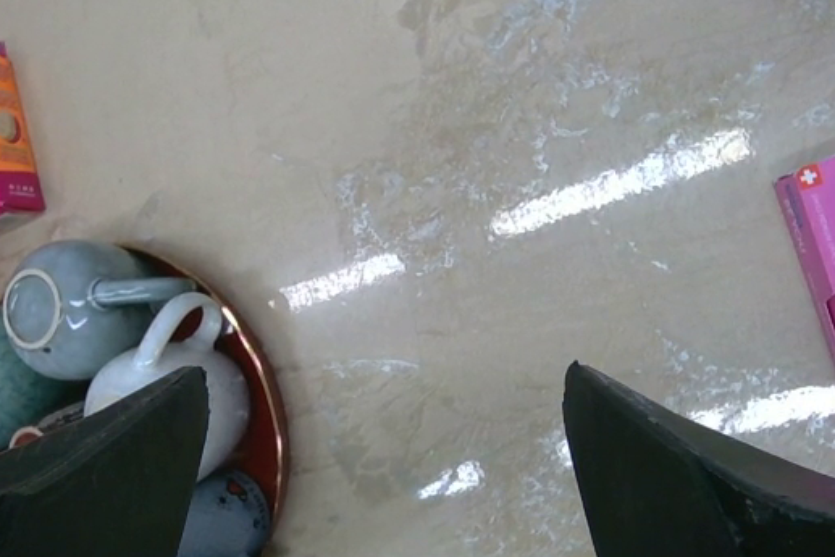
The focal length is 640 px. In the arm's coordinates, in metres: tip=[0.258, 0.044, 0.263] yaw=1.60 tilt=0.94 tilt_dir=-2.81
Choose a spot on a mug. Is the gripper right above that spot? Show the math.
Mug: at (226, 527)
Where the gripper would land: (546, 335)
Gap right in the image ≈ -0.197 m
Gap up in the image ≈ -0.126 m
Image right, in the arm's axes = (cos(yaw), sin(yaw)) = (cos(1.60), sin(1.60)) = (-0.029, 1.000)
Image up, in the arm's axes = (-sin(yaw), cos(yaw)) = (-1.000, -0.029)
Move = gap right × image right + gap up × image up = -0.197 × (-0.029, 1.000) + (-0.126) × (-1.000, -0.029) = (0.132, -0.193) m
Target = tip + move = (0.258, 0.044) + (0.132, -0.193) = (0.390, -0.149) m
Length of the move = √(0.132² + (-0.193)²) = 0.234 m
Lined up (within 0.02 m)? 0.234 ≥ 0.02, so no
